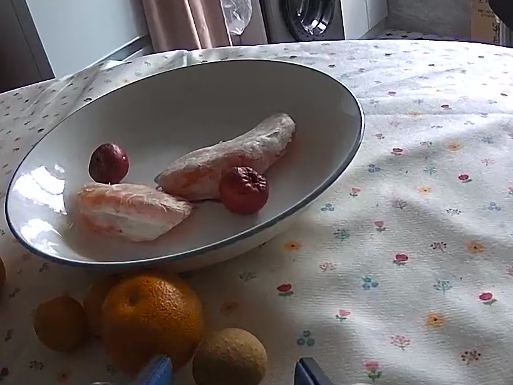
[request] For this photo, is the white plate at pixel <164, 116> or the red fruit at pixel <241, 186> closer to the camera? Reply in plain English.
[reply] The red fruit sits closer.
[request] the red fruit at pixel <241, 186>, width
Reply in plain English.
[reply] Around 2.5 centimetres across.
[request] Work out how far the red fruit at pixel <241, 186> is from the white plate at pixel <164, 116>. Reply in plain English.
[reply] It comes to 12.6 centimetres.
